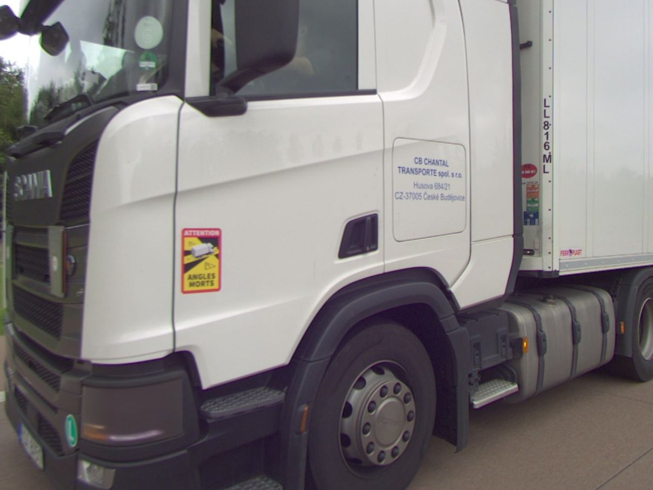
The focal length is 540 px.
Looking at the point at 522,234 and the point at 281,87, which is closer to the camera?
the point at 281,87

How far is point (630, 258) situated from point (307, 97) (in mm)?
3733

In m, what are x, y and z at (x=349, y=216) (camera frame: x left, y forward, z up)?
(-0.12, 2.67, 0.14)

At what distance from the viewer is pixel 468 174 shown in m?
3.23

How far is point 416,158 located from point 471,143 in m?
0.51

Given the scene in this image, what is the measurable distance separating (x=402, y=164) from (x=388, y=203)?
0.75 ft

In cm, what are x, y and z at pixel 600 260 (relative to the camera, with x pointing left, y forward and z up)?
(-223, 439, -12)

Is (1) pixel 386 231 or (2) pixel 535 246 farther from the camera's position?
(2) pixel 535 246

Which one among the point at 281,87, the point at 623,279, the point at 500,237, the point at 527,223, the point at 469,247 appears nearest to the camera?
the point at 281,87

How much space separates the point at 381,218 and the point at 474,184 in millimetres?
825

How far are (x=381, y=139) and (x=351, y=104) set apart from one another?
0.82ft

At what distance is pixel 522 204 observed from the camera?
3.64 metres

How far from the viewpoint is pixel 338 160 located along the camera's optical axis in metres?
2.61

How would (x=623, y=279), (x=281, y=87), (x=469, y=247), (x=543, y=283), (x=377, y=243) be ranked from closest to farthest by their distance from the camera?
(x=281, y=87) < (x=377, y=243) < (x=469, y=247) < (x=543, y=283) < (x=623, y=279)

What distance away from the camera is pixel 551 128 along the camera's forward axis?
4.06 meters

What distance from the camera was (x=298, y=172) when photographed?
98.5 inches

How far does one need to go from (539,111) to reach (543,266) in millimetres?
1112

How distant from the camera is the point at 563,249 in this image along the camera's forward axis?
400cm

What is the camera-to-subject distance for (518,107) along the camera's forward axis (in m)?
3.57

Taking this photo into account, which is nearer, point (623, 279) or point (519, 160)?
point (519, 160)

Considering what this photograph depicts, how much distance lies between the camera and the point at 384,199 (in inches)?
111

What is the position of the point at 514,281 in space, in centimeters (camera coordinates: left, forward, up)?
(-179, 512, -33)

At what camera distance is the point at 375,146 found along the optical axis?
277cm
